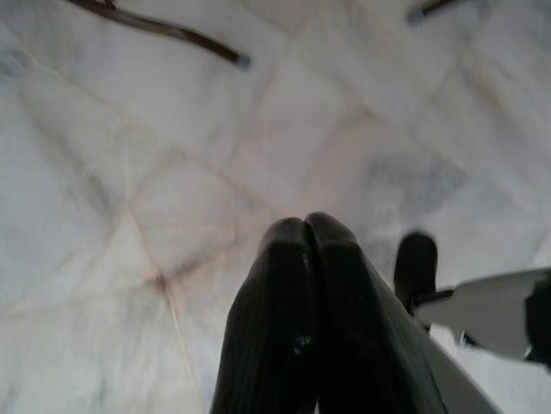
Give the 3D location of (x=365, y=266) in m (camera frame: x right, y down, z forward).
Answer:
(0.017, 0.012, 0.068)

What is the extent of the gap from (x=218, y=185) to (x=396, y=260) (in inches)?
13.31

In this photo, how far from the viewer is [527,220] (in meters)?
0.66

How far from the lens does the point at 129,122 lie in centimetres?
66.0

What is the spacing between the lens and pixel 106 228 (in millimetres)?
649

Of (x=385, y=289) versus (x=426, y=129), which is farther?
(x=426, y=129)

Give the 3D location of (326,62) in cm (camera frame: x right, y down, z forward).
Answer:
(8.9, -26.9, 66.8)

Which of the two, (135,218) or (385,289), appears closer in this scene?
(385,289)

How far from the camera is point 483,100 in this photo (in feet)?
2.21

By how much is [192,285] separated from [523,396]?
65.0 centimetres

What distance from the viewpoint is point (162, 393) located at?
24.97 inches

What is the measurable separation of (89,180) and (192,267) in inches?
9.90

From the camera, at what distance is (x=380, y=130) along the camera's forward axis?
0.66 m

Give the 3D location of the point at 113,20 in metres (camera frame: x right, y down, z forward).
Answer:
(-0.254, -0.282, 0.538)

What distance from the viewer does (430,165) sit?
0.66 m

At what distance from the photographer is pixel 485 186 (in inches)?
26.05

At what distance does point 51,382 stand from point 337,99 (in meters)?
0.73

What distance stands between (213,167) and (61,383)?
0.47 m

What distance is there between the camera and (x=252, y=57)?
667 mm

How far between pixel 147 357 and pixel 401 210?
0.53 meters
